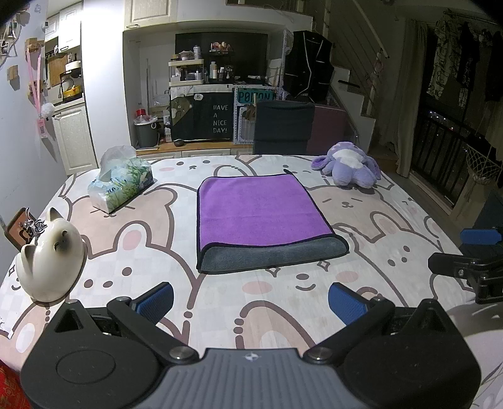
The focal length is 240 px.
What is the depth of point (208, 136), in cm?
216.9
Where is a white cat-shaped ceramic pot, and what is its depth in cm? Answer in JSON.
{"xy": [63, 249], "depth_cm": 32.2}
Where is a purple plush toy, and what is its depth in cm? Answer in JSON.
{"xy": [348, 164], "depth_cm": 65.7}
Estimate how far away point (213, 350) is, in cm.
6.1
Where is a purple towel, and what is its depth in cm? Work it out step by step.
Position in the image: (271, 210)
Opposite edges: (198, 224), (324, 219)
Apparent size = sqrt((324 - 198)^2 + (224 - 219)^2) = 126 px
Actual size: about 28.9 cm
Depth = focal length * actual size / apparent size = 240 * 28.9 / 126 = 55.0 cm
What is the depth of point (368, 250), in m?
0.466
